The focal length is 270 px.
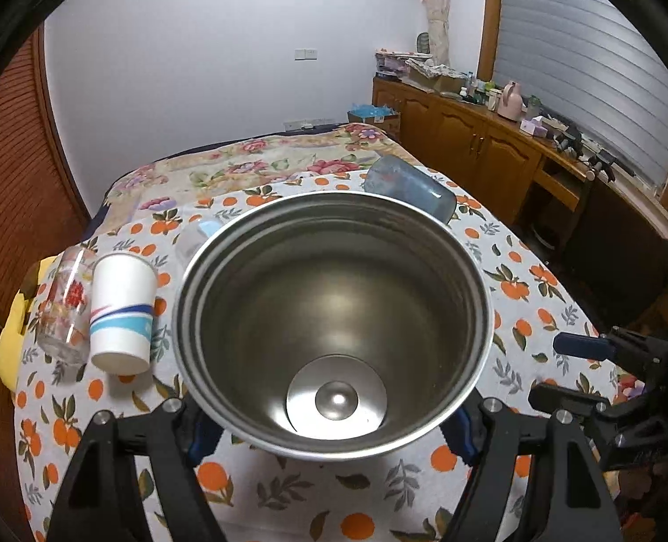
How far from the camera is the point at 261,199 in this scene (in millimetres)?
344

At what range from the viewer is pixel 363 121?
5.527ft

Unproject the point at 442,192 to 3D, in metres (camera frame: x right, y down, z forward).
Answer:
(0.117, -0.085, 0.270)

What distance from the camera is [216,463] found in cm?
13.5

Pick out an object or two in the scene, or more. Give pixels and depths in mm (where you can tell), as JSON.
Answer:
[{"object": "printed glass", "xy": [65, 311]}, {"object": "white paper cup", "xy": [123, 316], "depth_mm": 153}]

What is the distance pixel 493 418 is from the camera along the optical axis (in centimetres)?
6.6

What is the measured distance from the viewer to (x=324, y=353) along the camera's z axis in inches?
5.61

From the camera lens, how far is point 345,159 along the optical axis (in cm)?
106.8

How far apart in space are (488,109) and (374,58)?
3.502ft

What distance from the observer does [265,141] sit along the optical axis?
119.6 cm

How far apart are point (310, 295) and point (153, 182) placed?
1124 millimetres

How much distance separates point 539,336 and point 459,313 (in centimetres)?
20.6

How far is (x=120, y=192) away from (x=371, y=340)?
4.058 feet

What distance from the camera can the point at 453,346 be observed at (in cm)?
9.8

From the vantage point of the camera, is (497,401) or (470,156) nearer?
(497,401)

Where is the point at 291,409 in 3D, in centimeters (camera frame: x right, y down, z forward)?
(-2.1, 7.0, 12.4)

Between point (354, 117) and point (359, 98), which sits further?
point (359, 98)

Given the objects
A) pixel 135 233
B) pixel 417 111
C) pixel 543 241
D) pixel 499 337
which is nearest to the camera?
pixel 499 337
